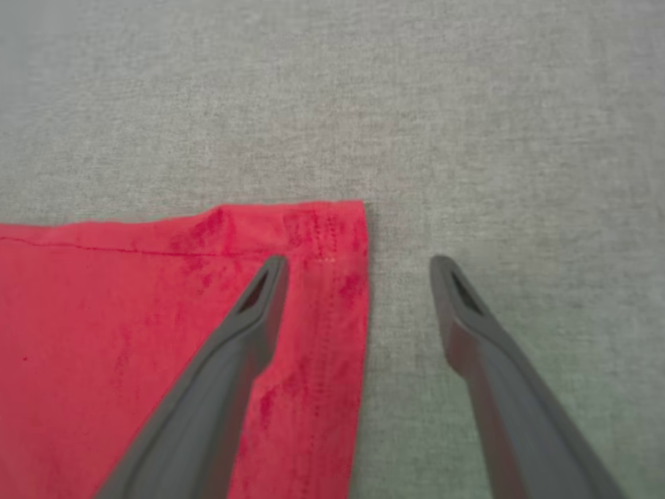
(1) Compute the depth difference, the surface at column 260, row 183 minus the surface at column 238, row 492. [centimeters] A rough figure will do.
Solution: about 3 centimetres
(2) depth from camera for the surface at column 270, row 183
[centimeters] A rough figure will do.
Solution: about 14 centimetres
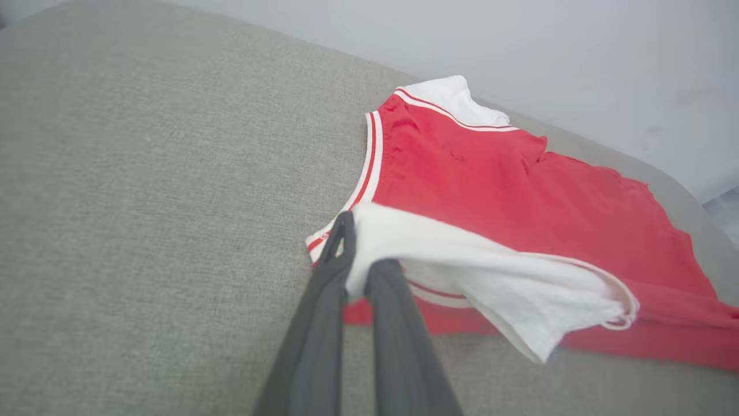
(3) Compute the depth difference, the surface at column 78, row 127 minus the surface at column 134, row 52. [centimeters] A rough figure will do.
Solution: about -7 centimetres
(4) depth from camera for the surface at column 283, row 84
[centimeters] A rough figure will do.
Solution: about 29 centimetres
